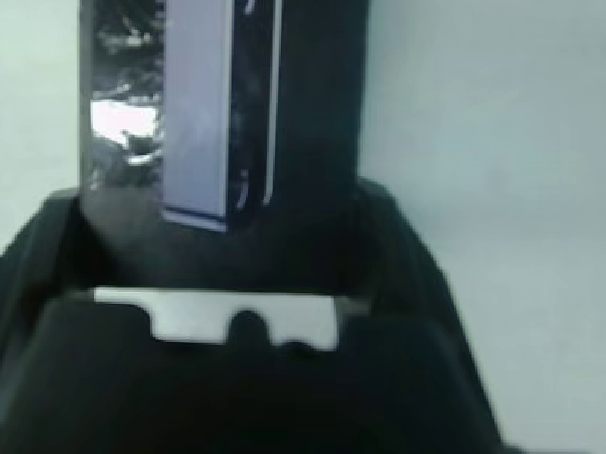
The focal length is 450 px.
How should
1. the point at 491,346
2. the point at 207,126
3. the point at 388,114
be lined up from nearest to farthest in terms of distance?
the point at 207,126 → the point at 388,114 → the point at 491,346

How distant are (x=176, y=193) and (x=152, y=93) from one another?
0.021 m

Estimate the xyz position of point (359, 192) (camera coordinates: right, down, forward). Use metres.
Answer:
(0.012, -0.008, 0.105)

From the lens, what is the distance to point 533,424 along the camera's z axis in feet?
0.598

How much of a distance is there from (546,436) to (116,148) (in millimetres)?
185

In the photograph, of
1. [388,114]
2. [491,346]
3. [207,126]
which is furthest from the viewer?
[491,346]

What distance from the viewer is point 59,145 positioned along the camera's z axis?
0.443 feet

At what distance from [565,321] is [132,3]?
0.562 ft

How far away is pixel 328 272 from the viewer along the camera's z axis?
0.332 feet

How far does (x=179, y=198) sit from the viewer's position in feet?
0.302

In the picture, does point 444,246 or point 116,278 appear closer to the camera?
point 116,278

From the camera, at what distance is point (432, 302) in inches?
3.25

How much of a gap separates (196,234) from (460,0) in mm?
111

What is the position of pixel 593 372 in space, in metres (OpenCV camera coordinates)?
(0.102, 0.052, 0.181)

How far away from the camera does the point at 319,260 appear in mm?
100

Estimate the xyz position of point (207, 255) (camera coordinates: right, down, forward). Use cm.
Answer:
(-2.1, 0.6, 9.5)

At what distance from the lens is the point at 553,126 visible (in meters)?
0.159

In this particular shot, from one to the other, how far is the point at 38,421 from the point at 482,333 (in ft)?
0.518

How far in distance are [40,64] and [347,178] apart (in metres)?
0.105

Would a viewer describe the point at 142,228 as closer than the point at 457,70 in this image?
Yes

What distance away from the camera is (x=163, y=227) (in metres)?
0.093

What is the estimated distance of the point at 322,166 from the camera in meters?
0.098

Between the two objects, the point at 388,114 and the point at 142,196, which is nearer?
the point at 142,196
